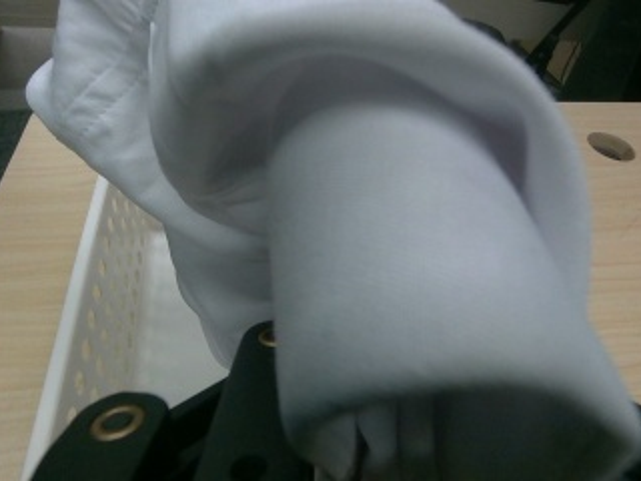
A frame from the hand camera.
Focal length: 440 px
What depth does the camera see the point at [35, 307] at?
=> 25.7 cm
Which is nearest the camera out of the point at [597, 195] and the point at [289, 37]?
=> The point at [289, 37]
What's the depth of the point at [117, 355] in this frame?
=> 21.3 cm
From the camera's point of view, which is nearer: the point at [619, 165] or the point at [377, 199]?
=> The point at [377, 199]
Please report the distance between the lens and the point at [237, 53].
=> 6.6 cm
